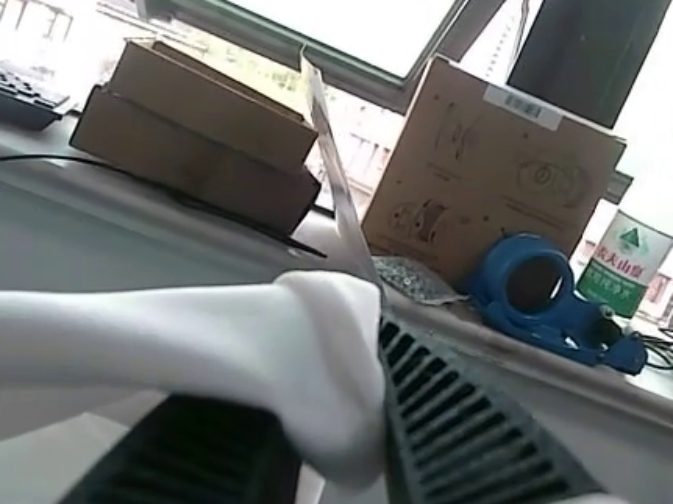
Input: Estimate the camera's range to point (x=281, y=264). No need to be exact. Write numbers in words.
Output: Fifty-six centimetres.
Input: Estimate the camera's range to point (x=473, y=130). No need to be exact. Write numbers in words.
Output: Fifty-nine centimetres.
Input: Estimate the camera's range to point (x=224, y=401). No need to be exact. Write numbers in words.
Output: Eleven centimetres.
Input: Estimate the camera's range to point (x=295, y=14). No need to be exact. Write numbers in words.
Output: Eighty-eight centimetres.
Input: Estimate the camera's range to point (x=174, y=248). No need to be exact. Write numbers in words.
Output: Fifty-five centimetres.
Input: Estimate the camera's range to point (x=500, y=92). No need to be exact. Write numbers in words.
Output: Fifty-eight centimetres.
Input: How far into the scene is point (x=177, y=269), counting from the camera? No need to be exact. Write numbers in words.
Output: Fifty-six centimetres.
